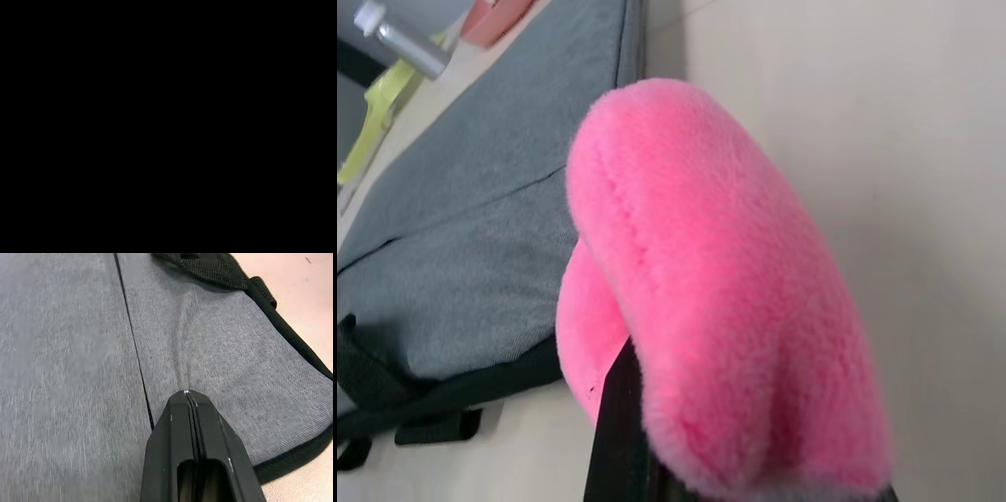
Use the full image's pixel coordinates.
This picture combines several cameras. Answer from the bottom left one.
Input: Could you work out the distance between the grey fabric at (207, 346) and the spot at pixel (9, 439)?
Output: ~107 millimeters
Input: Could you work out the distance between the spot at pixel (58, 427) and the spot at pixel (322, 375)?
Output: ~132 millimeters
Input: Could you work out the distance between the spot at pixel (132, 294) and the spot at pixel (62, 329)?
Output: ~50 millimeters
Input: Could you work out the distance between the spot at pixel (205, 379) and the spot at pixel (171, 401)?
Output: ~34 millimeters
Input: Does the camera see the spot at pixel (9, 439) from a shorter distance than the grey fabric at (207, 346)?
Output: yes
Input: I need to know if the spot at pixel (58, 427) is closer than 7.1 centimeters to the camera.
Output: no
